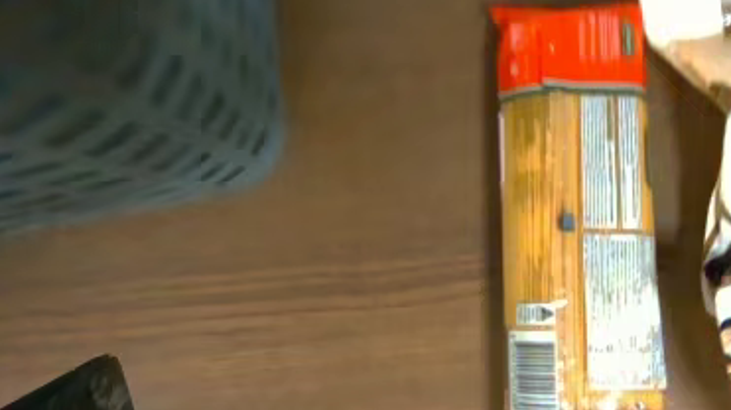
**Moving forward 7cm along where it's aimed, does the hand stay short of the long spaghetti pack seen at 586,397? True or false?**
True.

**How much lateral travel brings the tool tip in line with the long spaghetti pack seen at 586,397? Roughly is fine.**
Right 3in.

